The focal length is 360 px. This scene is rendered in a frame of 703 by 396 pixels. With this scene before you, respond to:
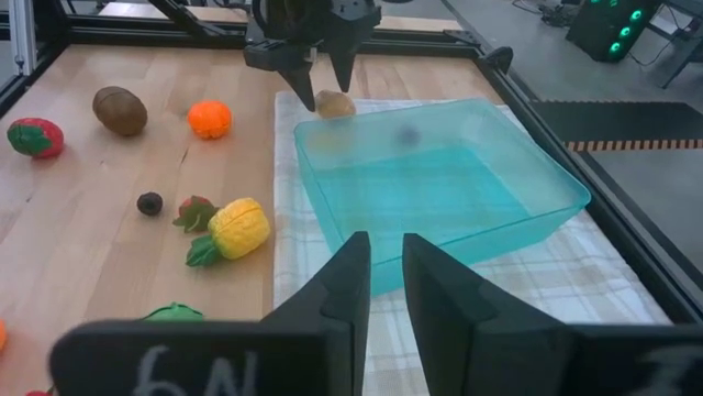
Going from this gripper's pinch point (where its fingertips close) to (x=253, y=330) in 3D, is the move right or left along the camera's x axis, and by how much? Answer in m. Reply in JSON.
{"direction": "left", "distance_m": 0.020}

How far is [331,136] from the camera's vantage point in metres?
0.41

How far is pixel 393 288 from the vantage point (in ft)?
1.06

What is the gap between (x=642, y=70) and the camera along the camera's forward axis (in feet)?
8.61

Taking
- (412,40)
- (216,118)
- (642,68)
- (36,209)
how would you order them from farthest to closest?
1. (642,68)
2. (412,40)
3. (216,118)
4. (36,209)

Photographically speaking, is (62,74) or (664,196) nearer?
(62,74)

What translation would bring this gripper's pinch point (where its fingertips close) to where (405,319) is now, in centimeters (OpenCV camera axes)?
(3.8, 9.0, 19.9)

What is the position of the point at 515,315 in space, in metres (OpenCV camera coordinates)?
(0.028, 0.021, 0.060)

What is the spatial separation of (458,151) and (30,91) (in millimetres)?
592

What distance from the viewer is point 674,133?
6.714 ft

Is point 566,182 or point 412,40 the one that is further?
point 412,40

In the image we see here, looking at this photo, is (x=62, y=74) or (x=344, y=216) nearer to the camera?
(x=344, y=216)

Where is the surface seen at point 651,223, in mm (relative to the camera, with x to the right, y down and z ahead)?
(1356, 134, 1579)

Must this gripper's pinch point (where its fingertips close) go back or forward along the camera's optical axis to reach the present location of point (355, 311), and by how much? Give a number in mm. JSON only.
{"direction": "back", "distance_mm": 47}

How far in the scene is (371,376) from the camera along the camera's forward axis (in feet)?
0.89

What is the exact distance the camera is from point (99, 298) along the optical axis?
0.966 ft

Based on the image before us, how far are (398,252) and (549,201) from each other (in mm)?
184

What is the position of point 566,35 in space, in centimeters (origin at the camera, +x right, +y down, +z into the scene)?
(182.5, -133.7, 297.2)

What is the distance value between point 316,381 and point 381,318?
0.29 m

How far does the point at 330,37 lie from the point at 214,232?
10.19 inches

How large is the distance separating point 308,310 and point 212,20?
727 millimetres

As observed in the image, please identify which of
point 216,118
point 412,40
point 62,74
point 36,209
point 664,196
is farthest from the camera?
point 664,196

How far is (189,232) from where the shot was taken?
0.35 metres

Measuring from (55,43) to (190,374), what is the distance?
739 mm

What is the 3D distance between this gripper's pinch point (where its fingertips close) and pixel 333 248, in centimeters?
23.1

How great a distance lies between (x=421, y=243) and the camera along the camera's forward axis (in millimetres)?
96

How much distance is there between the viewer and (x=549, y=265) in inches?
14.31
